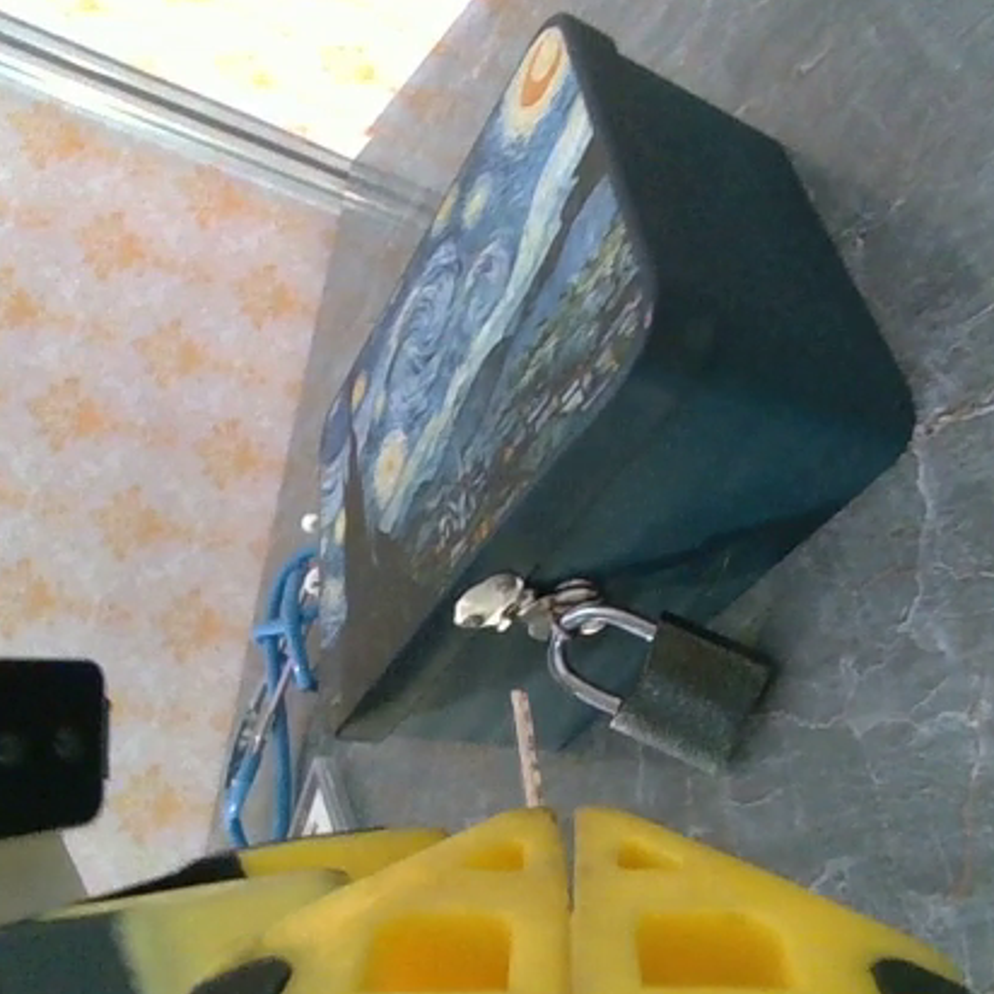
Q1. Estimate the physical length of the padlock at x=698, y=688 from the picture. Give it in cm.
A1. 4.9

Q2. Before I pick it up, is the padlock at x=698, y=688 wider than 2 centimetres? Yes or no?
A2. Yes

